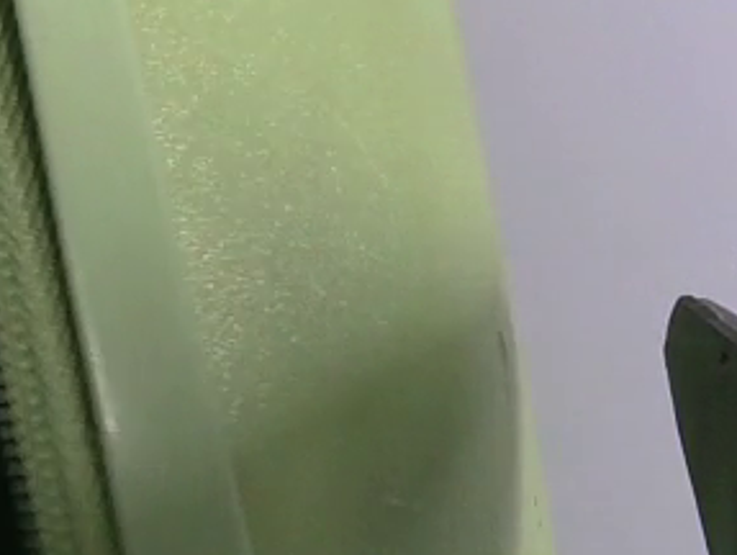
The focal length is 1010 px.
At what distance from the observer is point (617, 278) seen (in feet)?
1.284

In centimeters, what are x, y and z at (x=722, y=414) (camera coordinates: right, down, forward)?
(4.3, 1.7, 12.3)

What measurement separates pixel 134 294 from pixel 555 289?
32.1 centimetres

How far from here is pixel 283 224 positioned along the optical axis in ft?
0.378

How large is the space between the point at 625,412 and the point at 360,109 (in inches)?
10.99

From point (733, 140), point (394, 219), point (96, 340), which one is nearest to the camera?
point (96, 340)

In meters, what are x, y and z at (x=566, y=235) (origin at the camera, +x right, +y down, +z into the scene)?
(0.079, -0.017, 0.398)

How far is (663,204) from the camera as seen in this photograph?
38.8 cm

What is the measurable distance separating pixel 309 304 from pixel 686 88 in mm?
311

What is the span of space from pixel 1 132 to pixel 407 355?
0.073 m

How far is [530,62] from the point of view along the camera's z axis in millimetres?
404

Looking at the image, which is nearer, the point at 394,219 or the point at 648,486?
the point at 394,219

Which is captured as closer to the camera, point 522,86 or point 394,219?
point 394,219

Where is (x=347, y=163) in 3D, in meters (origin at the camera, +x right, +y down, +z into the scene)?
(-0.003, -0.015, 0.134)

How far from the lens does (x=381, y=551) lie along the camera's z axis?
5.11 inches

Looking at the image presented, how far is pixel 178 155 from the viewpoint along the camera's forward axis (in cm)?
9.7

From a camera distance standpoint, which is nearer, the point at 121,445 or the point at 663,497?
the point at 121,445

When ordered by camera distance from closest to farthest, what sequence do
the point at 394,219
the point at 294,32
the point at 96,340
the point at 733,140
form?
the point at 96,340 → the point at 294,32 → the point at 394,219 → the point at 733,140

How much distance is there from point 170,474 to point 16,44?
41 millimetres

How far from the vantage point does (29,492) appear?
0.093 meters

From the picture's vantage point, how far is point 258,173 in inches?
4.36

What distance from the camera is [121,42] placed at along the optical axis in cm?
9.1

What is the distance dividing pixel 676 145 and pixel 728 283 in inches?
2.26
